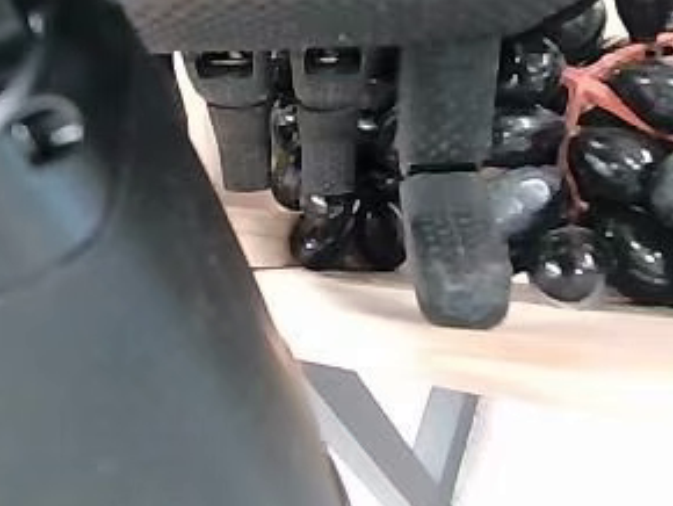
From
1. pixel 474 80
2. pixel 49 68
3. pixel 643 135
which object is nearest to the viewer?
pixel 49 68

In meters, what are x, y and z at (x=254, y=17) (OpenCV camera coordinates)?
(-0.009, -0.025, 0.075)

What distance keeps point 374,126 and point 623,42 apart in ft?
0.247

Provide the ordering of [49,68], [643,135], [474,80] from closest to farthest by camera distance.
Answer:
[49,68] → [474,80] → [643,135]

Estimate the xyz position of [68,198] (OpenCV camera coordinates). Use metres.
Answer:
(-0.021, -0.004, 0.053)

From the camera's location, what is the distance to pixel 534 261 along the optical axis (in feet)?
0.524

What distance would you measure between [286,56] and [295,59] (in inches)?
0.46

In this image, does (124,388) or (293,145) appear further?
(293,145)

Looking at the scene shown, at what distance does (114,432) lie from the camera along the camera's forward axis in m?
0.062

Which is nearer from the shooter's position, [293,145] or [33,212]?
[33,212]

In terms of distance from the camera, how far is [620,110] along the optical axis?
17.5 cm

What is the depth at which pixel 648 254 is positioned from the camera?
0.506 ft

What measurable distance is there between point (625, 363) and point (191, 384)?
8.6 centimetres

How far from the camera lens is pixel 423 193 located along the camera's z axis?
12.7 centimetres

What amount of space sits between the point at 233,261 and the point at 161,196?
1.2 centimetres

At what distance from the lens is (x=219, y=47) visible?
0.087 metres

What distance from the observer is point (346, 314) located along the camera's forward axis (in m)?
0.144

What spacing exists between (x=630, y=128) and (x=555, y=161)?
0.055 feet

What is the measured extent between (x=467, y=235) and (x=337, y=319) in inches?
1.32

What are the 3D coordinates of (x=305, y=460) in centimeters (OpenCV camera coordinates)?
(-0.4, 2.3, 7.9)

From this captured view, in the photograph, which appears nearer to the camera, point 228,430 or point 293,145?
point 228,430

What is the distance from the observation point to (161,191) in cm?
6.1

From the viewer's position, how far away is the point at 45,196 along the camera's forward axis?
0.052 m
